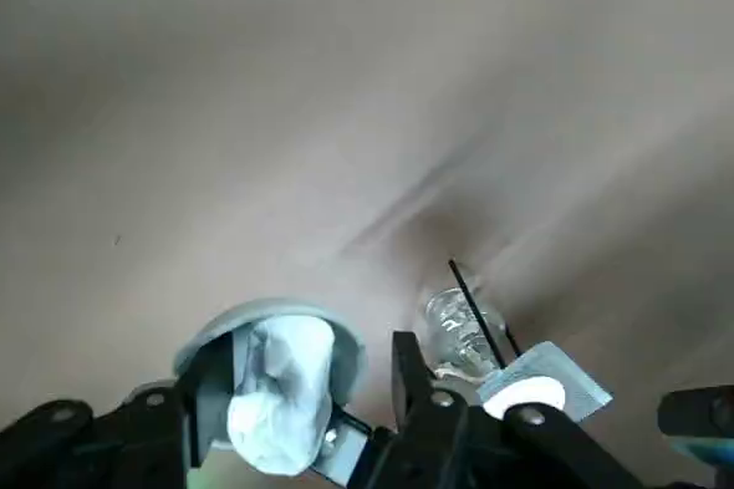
(1) Looking down from my wrist, is the cup @ column 345, row 361 off to my left? Answer yes or no.
Solution: no
(2) i need the depth for the cup @ column 345, row 361
Use millimetres. Number only.
Solution: 174
(3) In the wrist image, what vertical offset does the cup @ column 345, row 361 have from the end effector's pointing axis? Use millimetres.
Solution: down by 10
